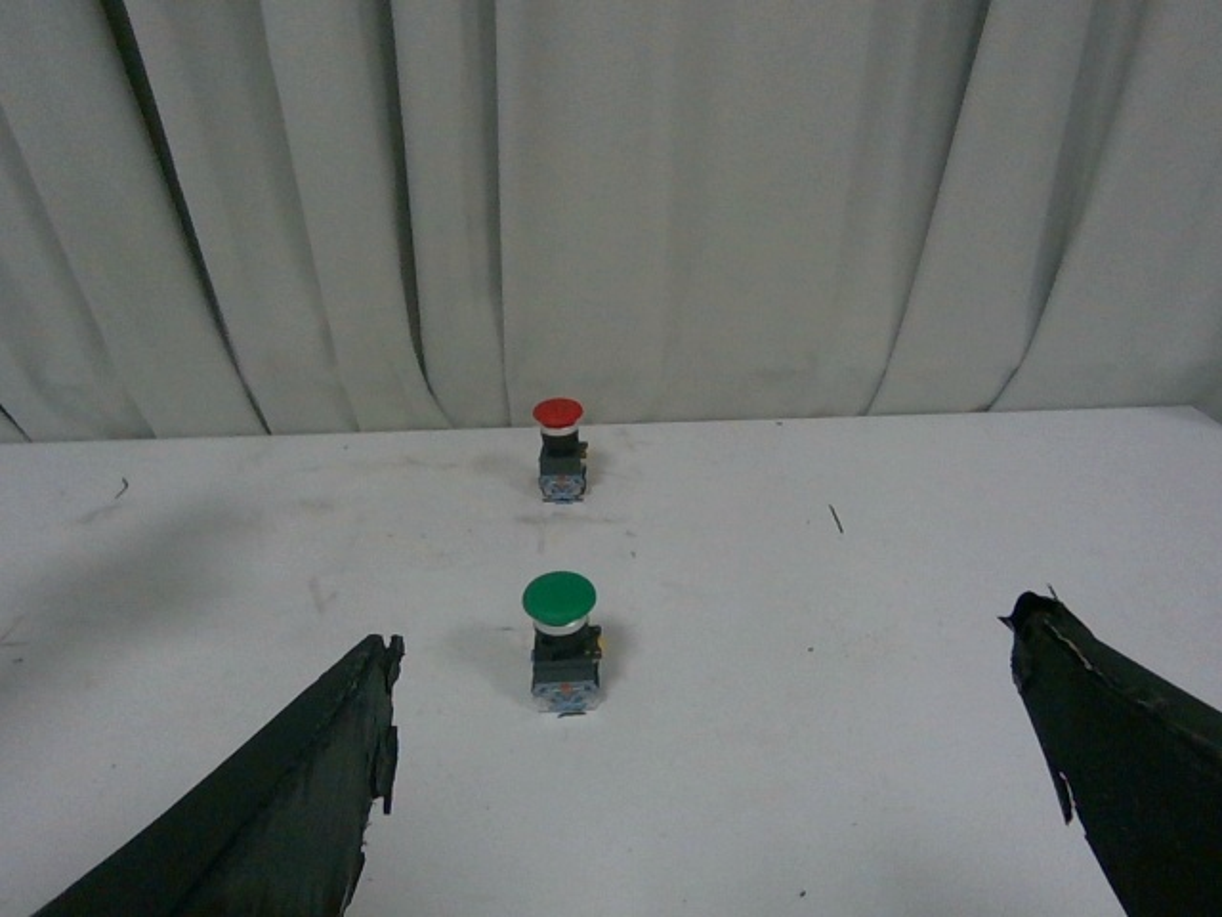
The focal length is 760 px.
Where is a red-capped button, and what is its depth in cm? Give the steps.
Position in the image: (558, 411)
Opposite edges: (533, 413), (581, 413)
Size in the image = 581 - 533 = 48 px
Real size ~ 3.6 cm
Distance from the camera = focal length * real size / size in the image = 760 * 3.6 / 48 = 57.0 cm
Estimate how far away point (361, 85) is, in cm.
52.5
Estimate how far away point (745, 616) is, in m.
0.488
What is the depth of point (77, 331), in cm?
64.5
